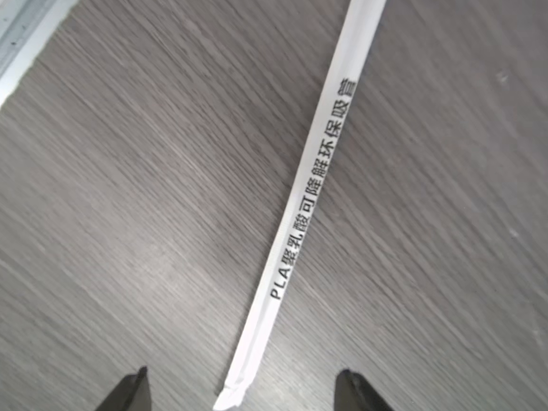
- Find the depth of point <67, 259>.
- Close to 13.9 cm.
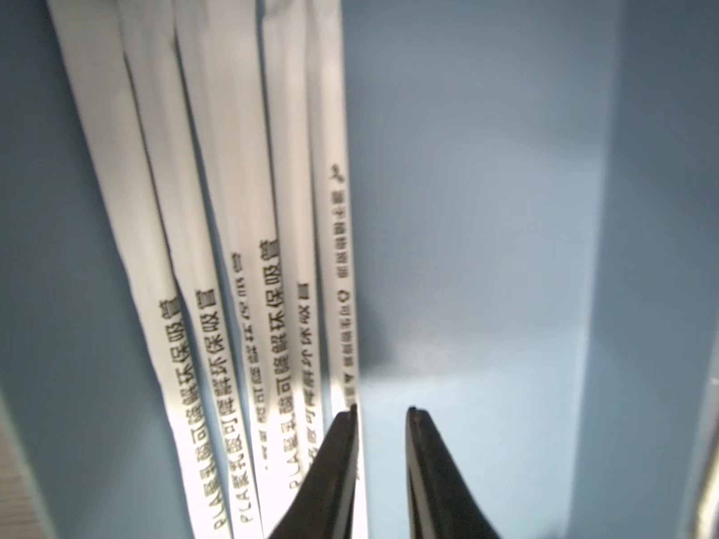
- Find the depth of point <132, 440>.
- Close to 9.3 cm.
